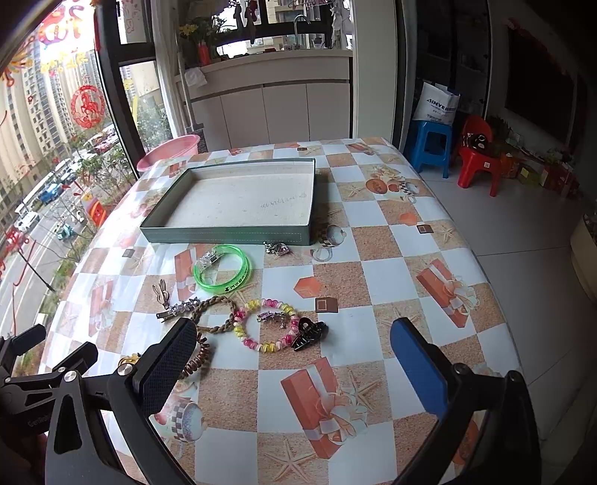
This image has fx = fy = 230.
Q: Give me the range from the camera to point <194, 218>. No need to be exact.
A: I'd estimate 38 centimeters.
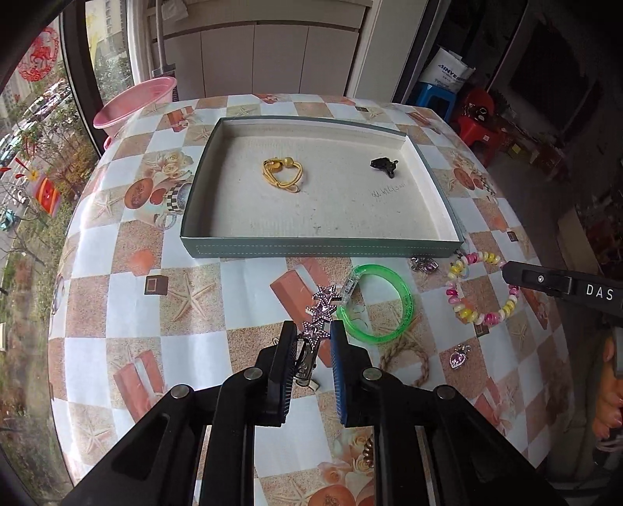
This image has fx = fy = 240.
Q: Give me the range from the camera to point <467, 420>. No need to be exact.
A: I'd estimate 5 centimeters.
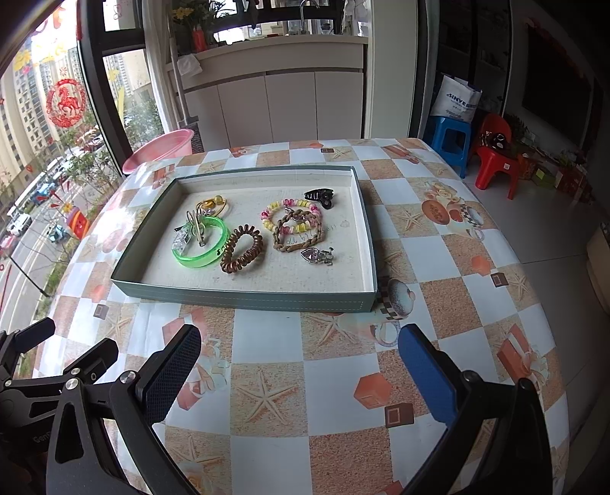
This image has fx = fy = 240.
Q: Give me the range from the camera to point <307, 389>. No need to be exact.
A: I'd estimate 17 centimeters.
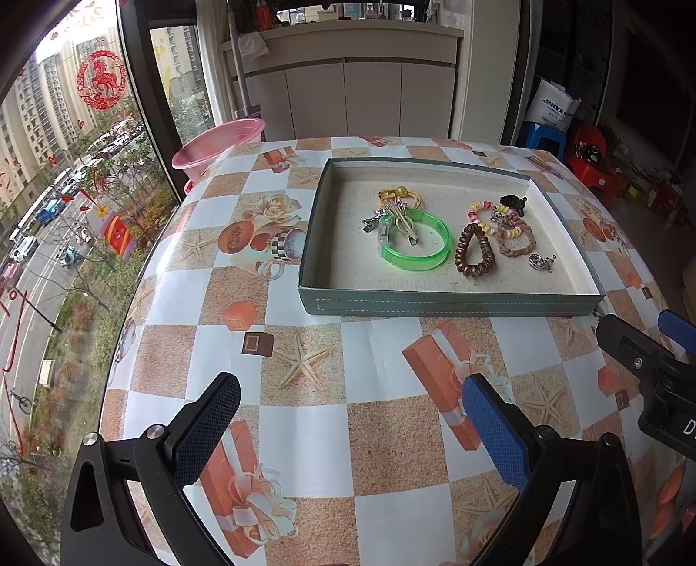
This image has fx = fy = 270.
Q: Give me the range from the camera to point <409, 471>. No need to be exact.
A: I'd estimate 15 centimeters.
